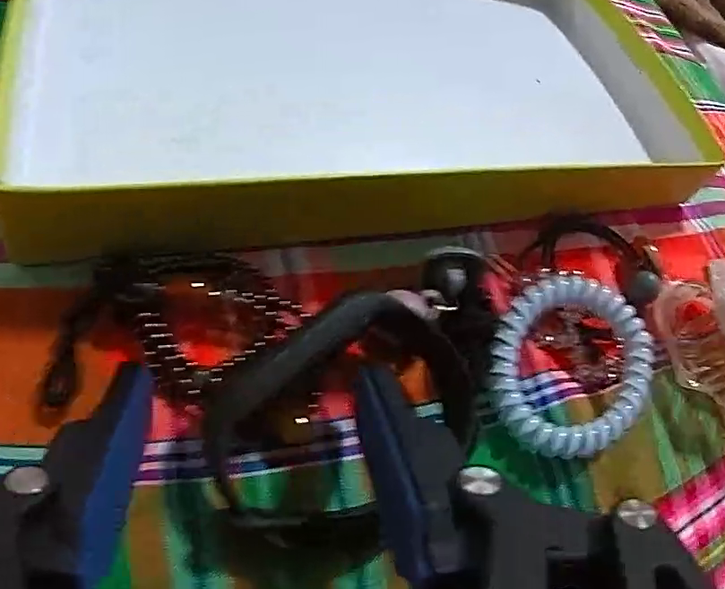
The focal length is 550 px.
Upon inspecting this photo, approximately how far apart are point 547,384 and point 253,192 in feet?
0.34

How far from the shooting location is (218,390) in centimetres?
11.1

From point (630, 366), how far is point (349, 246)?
9.4 cm

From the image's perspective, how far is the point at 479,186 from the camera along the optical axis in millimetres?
152

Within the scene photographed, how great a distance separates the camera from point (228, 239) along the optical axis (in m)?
0.14

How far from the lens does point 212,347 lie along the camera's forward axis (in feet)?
0.44

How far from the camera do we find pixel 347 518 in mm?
114

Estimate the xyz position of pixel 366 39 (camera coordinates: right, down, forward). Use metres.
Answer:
(0.005, -0.103, 0.209)

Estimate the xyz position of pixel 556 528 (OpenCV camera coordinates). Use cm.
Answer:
(3.3, 3.8, 8.1)

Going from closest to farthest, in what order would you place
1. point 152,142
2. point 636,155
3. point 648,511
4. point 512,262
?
point 648,511 < point 152,142 < point 512,262 < point 636,155

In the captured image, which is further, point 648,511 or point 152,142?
point 152,142

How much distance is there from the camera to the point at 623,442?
0.522 ft

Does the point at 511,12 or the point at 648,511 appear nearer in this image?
the point at 648,511

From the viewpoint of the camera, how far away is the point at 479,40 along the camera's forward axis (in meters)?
0.23

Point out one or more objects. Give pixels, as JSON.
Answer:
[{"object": "black band", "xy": [304, 360]}]

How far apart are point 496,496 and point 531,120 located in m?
0.18

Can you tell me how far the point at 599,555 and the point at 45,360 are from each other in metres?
0.12

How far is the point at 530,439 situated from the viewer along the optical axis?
0.14 m
